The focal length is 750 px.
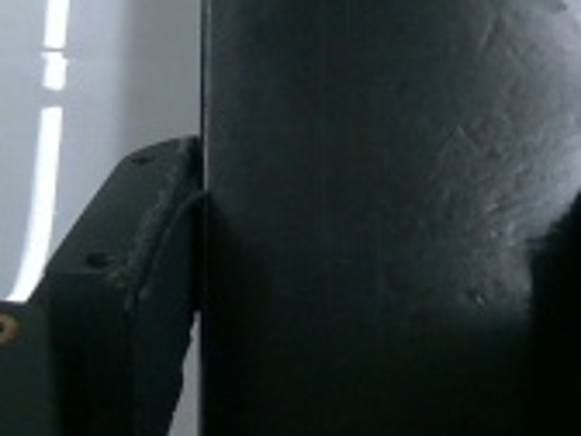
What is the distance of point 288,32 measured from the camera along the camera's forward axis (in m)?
0.086

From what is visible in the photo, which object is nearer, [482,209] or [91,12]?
[482,209]

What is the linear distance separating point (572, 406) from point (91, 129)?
0.105 m

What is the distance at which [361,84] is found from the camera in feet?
0.276

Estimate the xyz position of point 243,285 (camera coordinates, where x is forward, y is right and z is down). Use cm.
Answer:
(8.3, -0.5, 0.7)

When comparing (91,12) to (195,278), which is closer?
(195,278)

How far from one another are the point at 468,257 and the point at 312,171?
19mm

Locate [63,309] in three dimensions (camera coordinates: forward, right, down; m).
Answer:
(0.070, -0.021, 0.008)

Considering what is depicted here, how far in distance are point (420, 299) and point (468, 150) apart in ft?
0.057

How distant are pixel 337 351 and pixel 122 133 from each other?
0.276ft

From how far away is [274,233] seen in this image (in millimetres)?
83

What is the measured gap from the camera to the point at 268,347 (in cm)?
8.2

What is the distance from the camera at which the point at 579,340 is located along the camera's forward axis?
81 millimetres

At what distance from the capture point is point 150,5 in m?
0.150

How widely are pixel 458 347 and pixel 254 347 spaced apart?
0.022 m

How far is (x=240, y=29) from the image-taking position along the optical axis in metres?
0.086

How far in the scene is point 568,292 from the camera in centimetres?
8.1

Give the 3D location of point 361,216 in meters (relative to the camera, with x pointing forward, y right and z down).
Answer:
(0.083, 0.008, 0.000)

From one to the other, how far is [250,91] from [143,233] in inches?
0.82

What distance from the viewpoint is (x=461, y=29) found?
8.4cm

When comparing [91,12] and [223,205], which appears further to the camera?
[91,12]
